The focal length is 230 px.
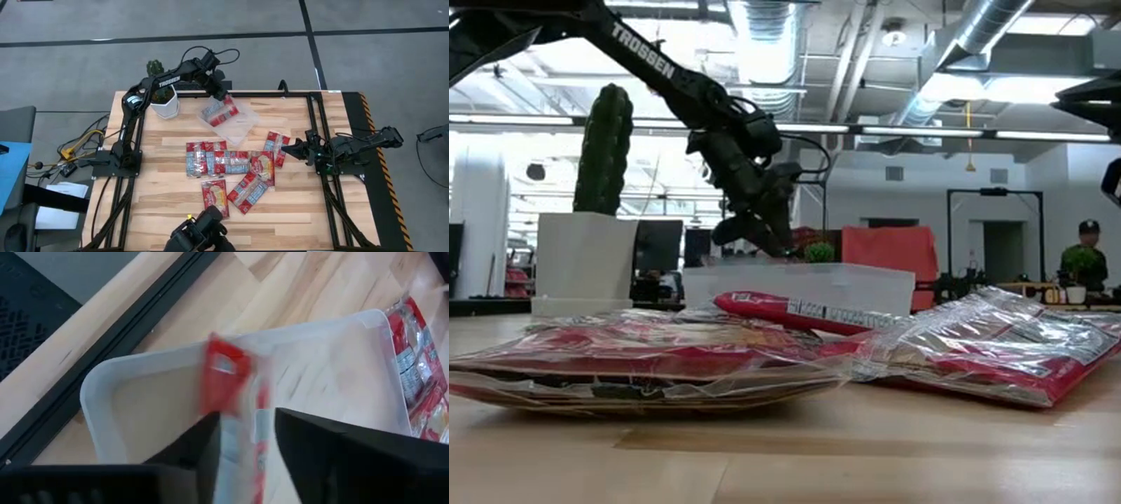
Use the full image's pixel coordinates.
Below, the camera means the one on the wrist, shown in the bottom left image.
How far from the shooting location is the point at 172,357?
18.5 cm

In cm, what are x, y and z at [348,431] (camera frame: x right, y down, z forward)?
(3.4, 1.4, 6.2)

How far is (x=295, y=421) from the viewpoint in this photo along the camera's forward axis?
8.7 centimetres

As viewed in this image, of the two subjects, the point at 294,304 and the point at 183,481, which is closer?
the point at 183,481

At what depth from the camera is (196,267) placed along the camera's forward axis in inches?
7.91

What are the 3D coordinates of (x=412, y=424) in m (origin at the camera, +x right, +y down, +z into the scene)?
(0.270, 0.064, 0.326)

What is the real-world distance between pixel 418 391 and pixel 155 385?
0.377 metres

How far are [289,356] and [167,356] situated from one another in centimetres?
13.0

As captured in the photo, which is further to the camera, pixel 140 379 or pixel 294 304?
pixel 294 304

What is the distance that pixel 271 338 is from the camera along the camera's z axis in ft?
0.780

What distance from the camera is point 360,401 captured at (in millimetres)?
290

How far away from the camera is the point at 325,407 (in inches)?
10.21

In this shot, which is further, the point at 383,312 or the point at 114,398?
the point at 383,312

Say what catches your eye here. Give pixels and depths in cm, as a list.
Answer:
- tray floor (330, 371): 27.2 cm

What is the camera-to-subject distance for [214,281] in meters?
0.220

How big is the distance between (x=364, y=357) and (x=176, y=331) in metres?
0.253

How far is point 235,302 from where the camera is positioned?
9.11 inches

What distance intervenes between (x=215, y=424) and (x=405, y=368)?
14.10 inches
